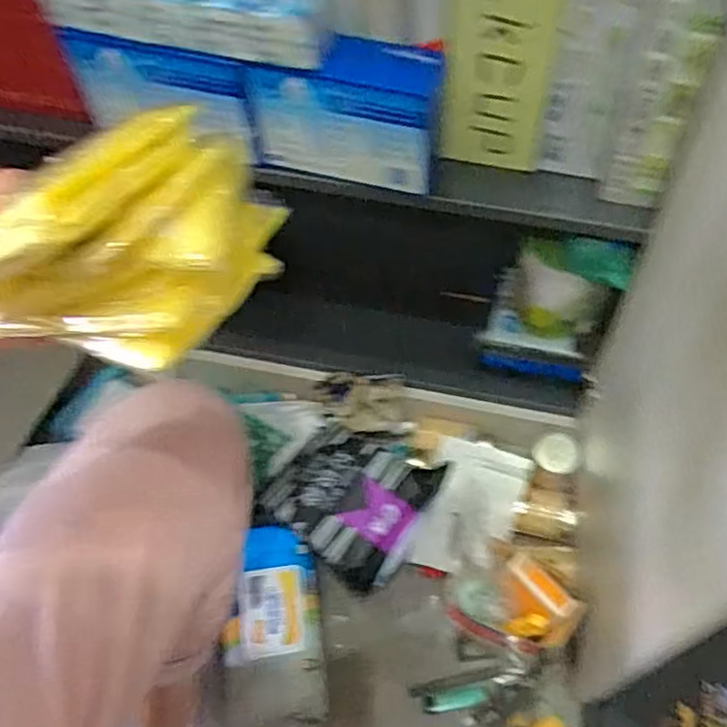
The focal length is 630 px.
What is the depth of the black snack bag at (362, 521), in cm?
83.7
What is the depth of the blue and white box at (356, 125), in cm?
65.1
